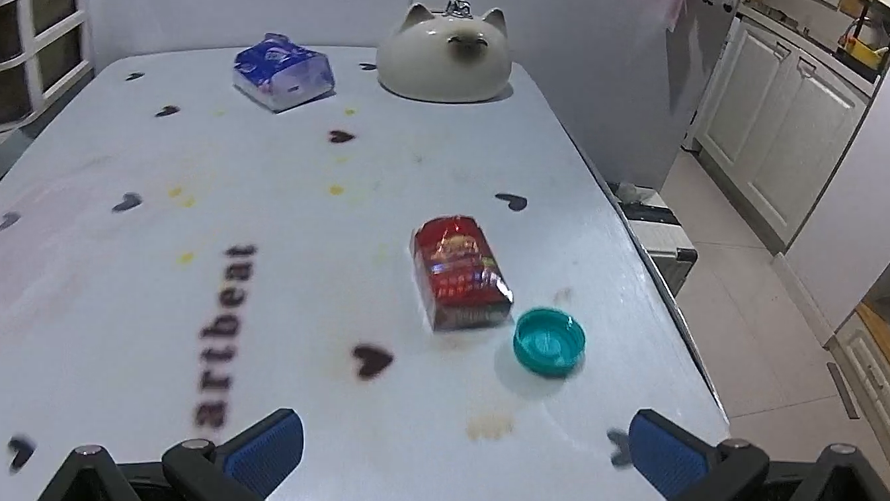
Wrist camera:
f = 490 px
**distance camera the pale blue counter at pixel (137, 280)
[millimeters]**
319

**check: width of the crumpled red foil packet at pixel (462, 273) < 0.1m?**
Yes

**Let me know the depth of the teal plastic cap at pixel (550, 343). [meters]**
0.339

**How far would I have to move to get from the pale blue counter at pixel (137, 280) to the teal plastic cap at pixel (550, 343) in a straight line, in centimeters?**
31.5

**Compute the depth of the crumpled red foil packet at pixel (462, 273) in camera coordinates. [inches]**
13.6

